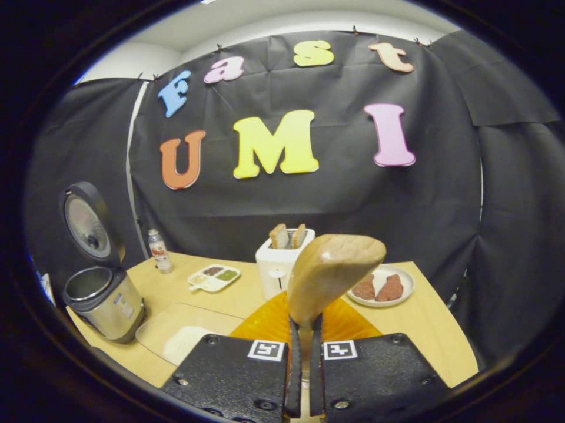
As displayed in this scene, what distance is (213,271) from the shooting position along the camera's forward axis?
639 millimetres

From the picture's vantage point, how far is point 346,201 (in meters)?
0.66

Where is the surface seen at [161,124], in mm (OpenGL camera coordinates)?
(-739, 585, -835)

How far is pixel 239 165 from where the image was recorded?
30.40 inches

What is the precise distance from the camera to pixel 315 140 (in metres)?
0.68

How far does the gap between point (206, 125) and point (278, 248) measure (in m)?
0.74

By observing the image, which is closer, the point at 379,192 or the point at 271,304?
the point at 271,304

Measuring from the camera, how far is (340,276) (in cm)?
7.7

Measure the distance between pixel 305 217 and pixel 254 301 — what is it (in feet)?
1.31

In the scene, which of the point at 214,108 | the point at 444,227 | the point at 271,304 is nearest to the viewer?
the point at 271,304

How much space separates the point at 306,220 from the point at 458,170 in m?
0.69

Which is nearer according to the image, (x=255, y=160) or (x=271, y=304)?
(x=271, y=304)

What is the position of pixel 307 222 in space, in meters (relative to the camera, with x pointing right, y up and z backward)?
(0.095, -0.050, -0.716)

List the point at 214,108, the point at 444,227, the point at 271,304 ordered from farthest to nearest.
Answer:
the point at 214,108
the point at 444,227
the point at 271,304

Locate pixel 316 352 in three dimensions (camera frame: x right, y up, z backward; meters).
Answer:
(0.013, -0.075, -0.063)

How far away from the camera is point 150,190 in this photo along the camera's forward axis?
2.941ft

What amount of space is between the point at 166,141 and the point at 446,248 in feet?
4.93

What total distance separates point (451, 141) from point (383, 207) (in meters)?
0.47

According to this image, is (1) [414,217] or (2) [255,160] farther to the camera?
(2) [255,160]

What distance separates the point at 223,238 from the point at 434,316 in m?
0.84

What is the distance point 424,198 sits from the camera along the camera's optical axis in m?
0.57

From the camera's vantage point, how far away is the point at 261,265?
0.42 m

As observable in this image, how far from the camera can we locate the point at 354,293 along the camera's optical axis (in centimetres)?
42.7
